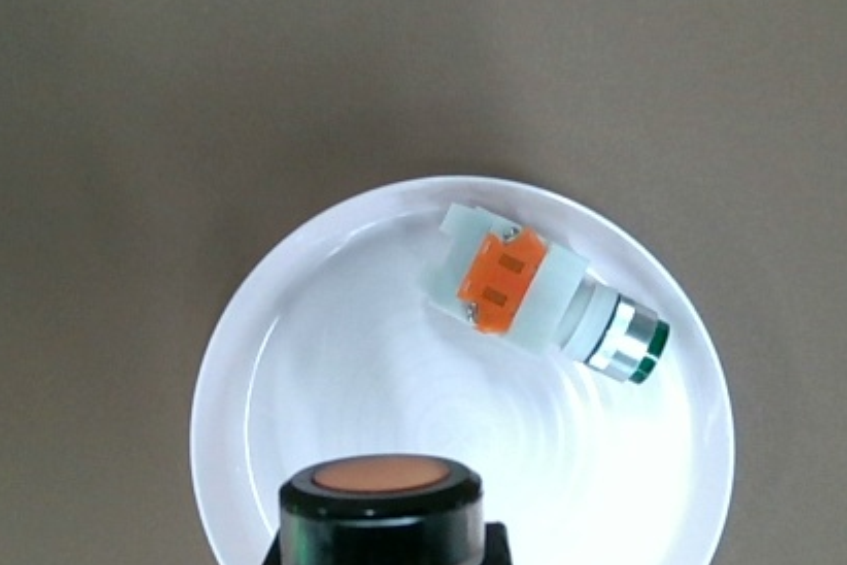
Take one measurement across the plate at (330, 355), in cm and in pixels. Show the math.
Real span ≈ 18.3 cm
Edge pixels: (201, 361), (733, 443)
Span in pixels = √((733 − 201)² + (443 − 361)²) = 538 px
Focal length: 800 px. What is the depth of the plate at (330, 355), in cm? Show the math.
Distance = focal length × real span ÷ span in pixels = 800 × 18.3 ÷ 538 = 27.2 cm
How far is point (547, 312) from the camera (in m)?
0.256
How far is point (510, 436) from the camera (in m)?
0.286
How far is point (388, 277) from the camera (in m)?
0.284
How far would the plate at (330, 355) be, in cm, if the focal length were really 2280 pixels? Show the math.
Distance = focal length × real span ÷ span in pixels = 2280 × 18.3 ÷ 538 = 77.6 cm
